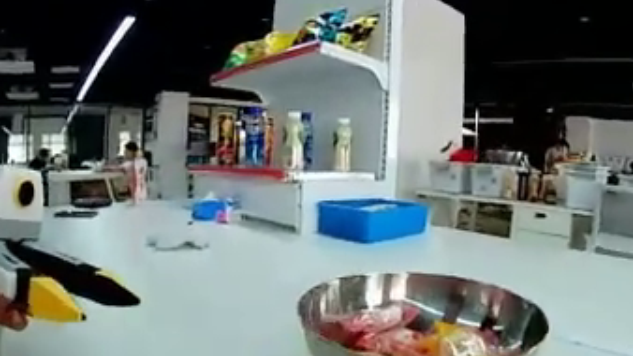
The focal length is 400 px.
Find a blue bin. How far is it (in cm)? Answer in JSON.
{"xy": [356, 218], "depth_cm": 99.6}
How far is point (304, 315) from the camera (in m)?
0.300
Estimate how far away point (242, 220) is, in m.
1.258
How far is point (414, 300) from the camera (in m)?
0.401
